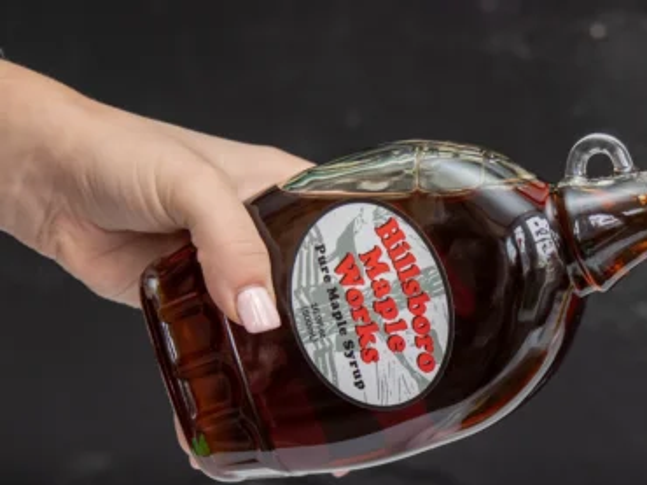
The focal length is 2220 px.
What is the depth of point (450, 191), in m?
0.72
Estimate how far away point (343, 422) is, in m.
0.72
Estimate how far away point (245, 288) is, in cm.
69.9
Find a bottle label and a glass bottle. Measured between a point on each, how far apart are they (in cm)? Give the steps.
Bottle label: at (371, 305), depth ≈ 69.8 cm
Glass bottle: at (404, 298), depth ≈ 70.0 cm
Difference in the image plane ≈ 1.1 cm
Depth difference = 70.0 - 69.8 = 0.2 cm
Total distance = √(difference in the image plane² + depth difference²) = √(1.1² + 0.2²) = 1.1 cm
